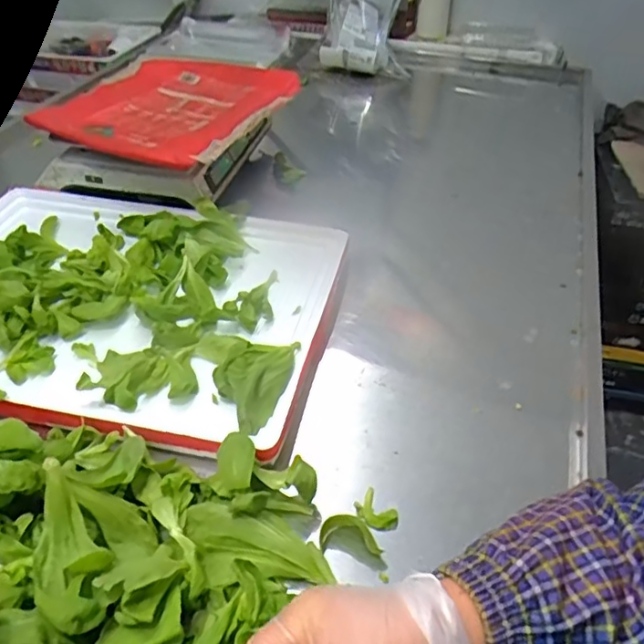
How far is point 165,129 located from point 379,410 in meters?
0.577

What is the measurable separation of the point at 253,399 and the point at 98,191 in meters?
0.501

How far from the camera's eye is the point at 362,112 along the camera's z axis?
154.7 cm

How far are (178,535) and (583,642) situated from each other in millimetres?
321

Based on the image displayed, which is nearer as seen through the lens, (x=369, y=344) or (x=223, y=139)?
(x=223, y=139)

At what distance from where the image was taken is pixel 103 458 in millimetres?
550

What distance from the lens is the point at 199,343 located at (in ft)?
2.143

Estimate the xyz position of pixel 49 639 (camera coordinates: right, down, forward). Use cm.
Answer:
(-18.4, 21.5, 39.3)

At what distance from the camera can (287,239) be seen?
2.752 feet

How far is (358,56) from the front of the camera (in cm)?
142.5

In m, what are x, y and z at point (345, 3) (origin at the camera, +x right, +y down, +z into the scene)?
(0.055, -0.756, 1.380)

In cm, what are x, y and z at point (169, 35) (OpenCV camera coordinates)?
(-44.9, -84.3, 171.0)

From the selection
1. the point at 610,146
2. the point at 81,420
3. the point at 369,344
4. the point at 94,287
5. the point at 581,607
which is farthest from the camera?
the point at 369,344

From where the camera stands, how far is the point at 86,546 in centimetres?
43.0

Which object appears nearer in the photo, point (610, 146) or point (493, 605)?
point (493, 605)

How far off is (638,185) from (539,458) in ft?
3.293

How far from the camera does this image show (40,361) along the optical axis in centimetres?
64.7

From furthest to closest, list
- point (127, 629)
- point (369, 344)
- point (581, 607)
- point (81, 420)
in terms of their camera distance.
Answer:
point (369, 344) > point (81, 420) > point (127, 629) > point (581, 607)

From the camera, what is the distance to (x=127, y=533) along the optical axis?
0.474m

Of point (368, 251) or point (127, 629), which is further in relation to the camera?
point (368, 251)

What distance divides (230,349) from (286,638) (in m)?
0.381

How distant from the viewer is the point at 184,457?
578 millimetres

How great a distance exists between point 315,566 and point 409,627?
22.3 cm
